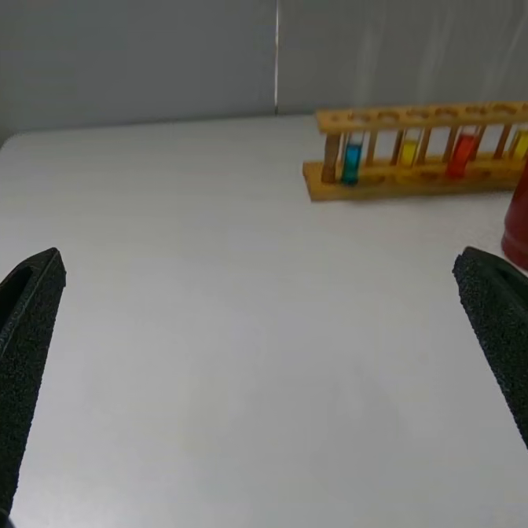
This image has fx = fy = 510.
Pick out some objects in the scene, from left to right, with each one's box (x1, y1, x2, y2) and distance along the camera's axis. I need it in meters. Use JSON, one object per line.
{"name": "test tube", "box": [341, 133, 364, 185], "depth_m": 0.518}
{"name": "test tube", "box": [399, 138, 419, 167], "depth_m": 0.542}
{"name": "test tube", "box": [446, 133, 477, 178], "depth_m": 0.524}

